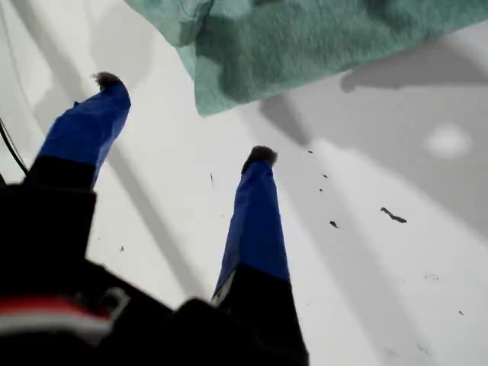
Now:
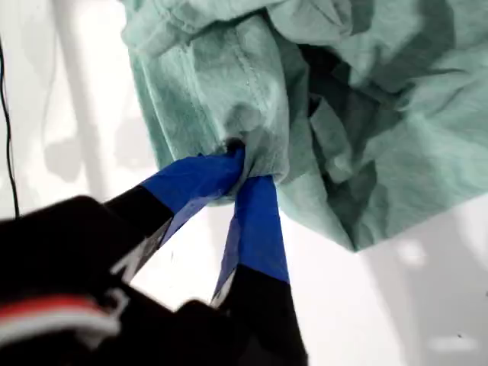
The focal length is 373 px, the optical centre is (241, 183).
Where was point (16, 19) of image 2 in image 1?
out of view
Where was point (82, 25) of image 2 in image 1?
out of view
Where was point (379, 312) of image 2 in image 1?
out of view
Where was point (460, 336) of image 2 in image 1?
out of view
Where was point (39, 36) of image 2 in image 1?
out of view
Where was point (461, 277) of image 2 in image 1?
out of view
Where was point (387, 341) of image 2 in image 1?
out of view
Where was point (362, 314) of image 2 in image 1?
out of view
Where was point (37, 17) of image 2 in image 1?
out of view
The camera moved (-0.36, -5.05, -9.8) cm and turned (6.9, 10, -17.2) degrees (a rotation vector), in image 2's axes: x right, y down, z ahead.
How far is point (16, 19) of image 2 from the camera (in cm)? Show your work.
Same point in image 1: out of view, so can't triangulate
Depth by eye: about 39.0 cm
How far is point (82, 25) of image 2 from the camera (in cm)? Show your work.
Same point in image 1: out of view, so can't triangulate
Depth by eye: about 32.9 cm
